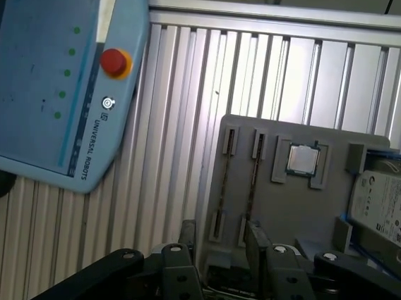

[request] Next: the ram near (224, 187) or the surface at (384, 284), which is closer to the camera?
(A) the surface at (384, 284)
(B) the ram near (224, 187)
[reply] (A)
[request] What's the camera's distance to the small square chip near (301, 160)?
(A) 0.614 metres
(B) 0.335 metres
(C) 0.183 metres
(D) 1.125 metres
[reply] (B)
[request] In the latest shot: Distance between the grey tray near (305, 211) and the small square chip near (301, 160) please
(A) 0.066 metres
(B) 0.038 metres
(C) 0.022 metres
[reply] (A)
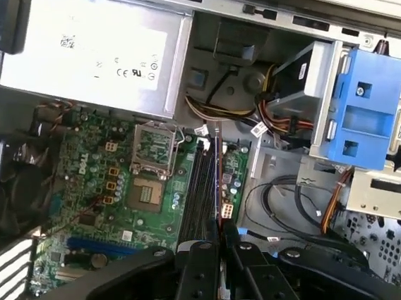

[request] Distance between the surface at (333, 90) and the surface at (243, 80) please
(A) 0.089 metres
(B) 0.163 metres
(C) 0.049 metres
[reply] (B)
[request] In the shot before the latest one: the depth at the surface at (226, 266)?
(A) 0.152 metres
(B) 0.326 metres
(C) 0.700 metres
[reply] (B)
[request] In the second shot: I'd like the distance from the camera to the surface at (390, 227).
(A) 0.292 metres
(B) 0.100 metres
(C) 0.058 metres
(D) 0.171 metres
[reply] (A)
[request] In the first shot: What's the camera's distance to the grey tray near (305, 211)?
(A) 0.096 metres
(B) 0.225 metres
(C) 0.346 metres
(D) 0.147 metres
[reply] (C)
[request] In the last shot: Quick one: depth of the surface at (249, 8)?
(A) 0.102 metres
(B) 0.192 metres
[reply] (B)
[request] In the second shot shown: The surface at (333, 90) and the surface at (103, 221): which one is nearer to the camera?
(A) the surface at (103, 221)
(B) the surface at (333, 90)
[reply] (B)
